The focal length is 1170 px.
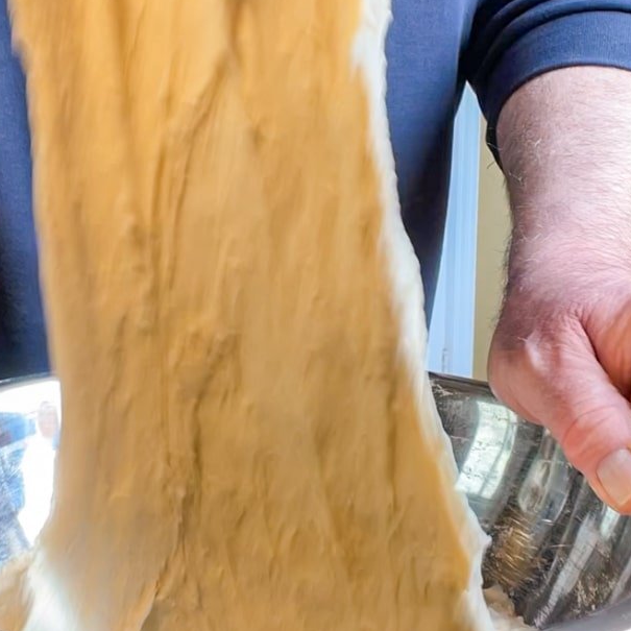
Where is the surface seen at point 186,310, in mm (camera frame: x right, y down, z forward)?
(-50, -2, 455)

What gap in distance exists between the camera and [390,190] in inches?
16.5

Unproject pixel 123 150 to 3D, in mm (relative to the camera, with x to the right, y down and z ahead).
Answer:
(-75, -64, 451)

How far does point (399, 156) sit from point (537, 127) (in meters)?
0.09

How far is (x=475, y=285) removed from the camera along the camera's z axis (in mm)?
2358

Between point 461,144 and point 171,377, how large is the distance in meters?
1.52

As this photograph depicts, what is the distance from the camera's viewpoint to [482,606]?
462mm

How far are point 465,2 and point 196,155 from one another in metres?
0.38

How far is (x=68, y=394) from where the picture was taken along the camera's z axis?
1.63 feet

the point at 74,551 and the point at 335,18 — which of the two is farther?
the point at 74,551

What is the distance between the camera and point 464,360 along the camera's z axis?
7.09 ft

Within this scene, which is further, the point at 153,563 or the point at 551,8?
the point at 551,8

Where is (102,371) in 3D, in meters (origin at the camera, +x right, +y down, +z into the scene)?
(-0.09, 0.02, 0.48)

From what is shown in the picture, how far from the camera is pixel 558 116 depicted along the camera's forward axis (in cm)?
70

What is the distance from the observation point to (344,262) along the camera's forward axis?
0.43 m

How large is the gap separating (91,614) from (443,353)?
1.60 m

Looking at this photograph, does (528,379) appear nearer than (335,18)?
No

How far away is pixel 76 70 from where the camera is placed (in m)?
0.45

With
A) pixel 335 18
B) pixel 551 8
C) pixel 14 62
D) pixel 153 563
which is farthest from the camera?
pixel 551 8

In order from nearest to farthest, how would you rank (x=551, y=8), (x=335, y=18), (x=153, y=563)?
(x=335, y=18) → (x=153, y=563) → (x=551, y=8)

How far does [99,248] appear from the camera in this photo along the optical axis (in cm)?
47

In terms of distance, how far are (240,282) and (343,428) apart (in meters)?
0.07

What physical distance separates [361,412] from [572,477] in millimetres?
152
